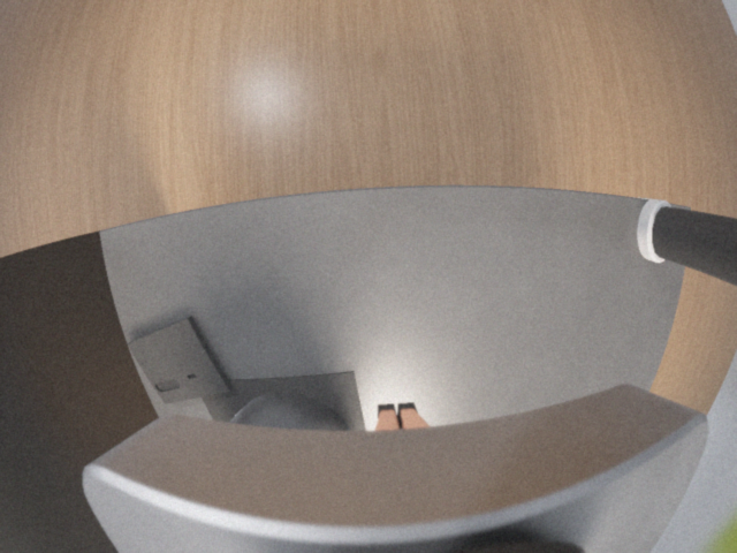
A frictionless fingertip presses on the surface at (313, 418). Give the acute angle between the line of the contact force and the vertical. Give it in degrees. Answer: Approx. 80°.
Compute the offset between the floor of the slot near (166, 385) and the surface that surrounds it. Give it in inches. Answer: Approx. 0.2 inches.
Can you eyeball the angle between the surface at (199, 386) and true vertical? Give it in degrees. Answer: Approx. 90°.
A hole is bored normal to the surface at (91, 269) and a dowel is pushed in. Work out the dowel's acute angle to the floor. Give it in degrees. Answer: Approx. 0°.
